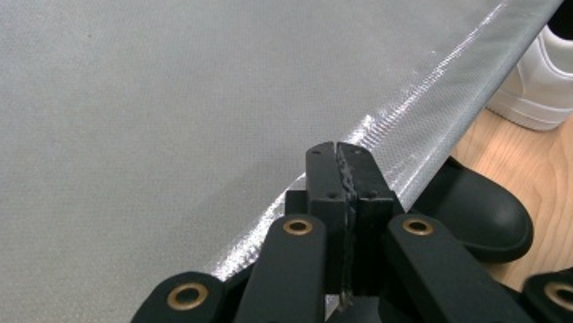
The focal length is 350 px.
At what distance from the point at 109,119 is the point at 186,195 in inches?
2.01

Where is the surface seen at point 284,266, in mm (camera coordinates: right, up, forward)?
(0, -20, 65)

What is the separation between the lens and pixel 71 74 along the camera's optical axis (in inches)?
6.42

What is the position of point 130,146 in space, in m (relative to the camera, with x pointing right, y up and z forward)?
(-0.064, 0.006, 0.145)

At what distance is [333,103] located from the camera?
0.178 meters

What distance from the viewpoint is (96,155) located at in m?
0.138

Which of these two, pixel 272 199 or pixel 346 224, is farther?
pixel 272 199

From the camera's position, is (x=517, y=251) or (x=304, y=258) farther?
(x=517, y=251)

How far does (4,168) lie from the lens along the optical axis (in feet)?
0.414

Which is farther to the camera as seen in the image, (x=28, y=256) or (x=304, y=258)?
(x=28, y=256)

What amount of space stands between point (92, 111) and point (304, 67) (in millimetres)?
103

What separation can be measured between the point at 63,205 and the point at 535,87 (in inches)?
17.58

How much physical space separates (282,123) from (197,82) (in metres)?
0.046

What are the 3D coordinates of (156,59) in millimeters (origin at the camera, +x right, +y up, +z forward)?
(-64, 50, 175)

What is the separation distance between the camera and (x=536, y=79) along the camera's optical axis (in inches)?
14.50

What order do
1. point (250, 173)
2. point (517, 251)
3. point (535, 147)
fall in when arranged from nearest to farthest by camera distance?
1. point (250, 173)
2. point (517, 251)
3. point (535, 147)

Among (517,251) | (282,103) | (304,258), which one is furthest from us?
(517,251)

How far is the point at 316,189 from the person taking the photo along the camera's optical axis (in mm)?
89

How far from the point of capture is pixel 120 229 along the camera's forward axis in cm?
12.1

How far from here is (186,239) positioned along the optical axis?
4.88 inches

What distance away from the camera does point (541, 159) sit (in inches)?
15.55

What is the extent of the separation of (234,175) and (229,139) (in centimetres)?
2.0

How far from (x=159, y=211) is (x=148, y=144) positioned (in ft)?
0.111
